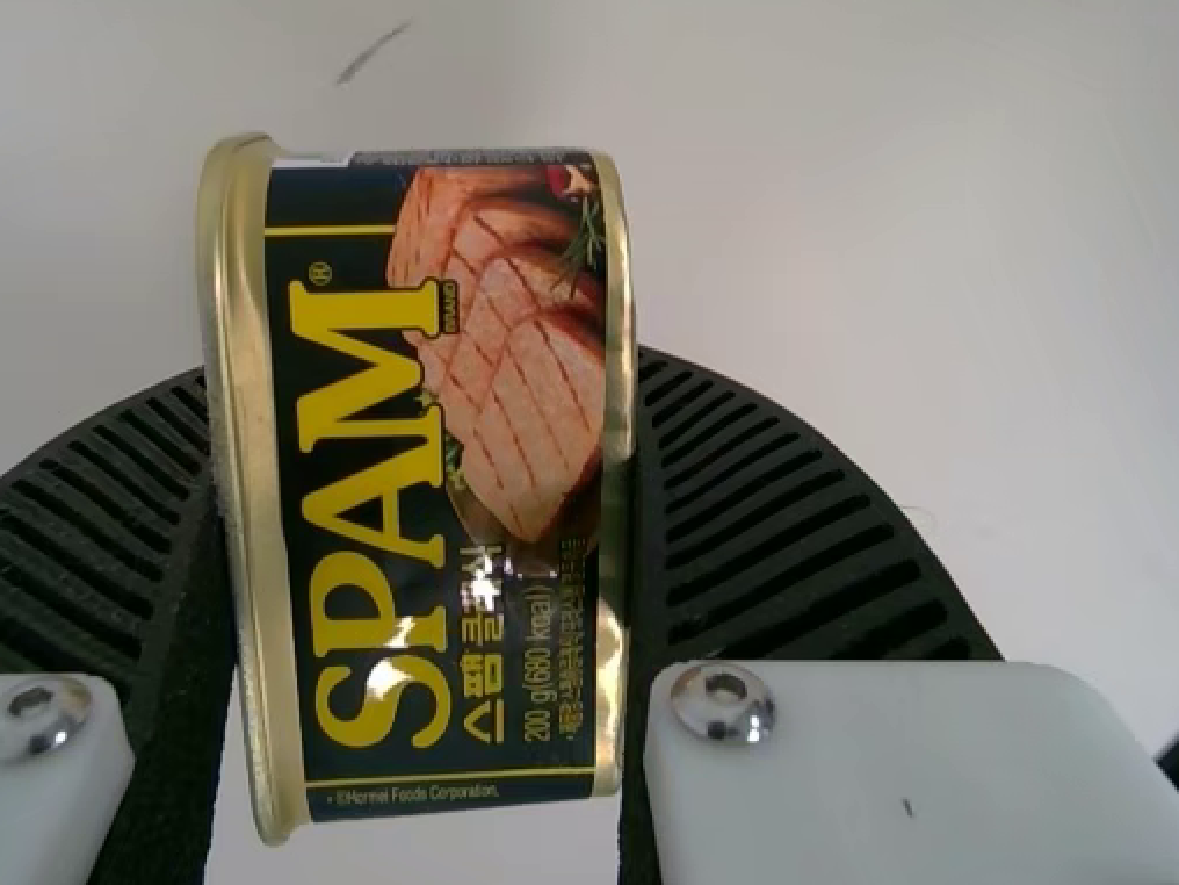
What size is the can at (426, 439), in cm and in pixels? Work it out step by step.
Real span ≈ 7.9 cm
Endpoints: (405, 152), (454, 807)
Apparent span = √((454 - 405)² + (807 - 152)²) = 657 px
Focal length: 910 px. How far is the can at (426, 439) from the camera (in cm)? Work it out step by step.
Distance from the camera = focal length · real span / apparent span = 910 · 7.9 / 657 = 10.9 cm
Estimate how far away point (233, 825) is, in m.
0.250
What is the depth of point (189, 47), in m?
0.224
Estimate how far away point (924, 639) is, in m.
0.078
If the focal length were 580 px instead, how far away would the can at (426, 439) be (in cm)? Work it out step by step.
Distance from the camera = focal length · real span / apparent span = 580 · 7.9 / 657 = 7.0 cm
